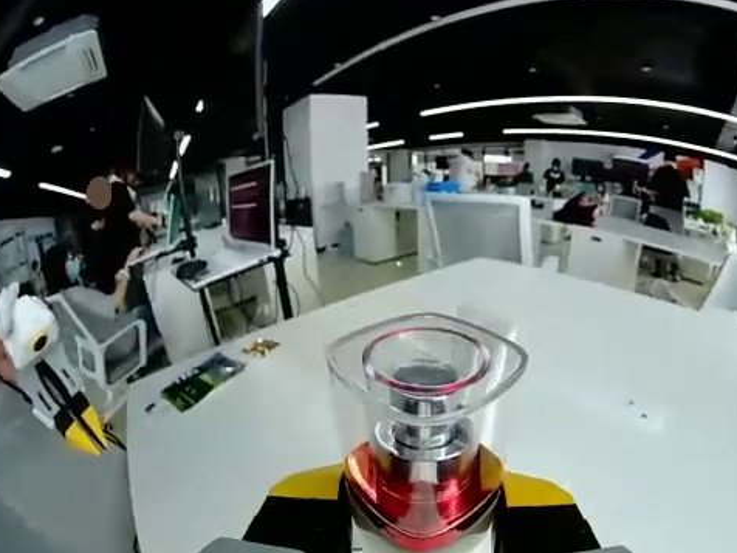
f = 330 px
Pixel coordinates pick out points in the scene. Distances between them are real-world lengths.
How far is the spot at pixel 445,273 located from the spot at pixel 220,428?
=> roughly 2.6 feet
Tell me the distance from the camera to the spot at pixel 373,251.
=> roughly 13.4 feet
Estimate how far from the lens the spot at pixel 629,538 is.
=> roughly 0.5 feet
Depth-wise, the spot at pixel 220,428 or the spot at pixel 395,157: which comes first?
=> the spot at pixel 220,428
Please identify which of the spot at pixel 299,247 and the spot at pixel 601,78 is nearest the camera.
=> the spot at pixel 299,247
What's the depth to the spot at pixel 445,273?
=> roughly 3.3 feet
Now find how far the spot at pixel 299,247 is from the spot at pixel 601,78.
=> roughly 14.4 feet
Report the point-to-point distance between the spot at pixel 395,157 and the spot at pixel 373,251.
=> roughly 7.9 feet
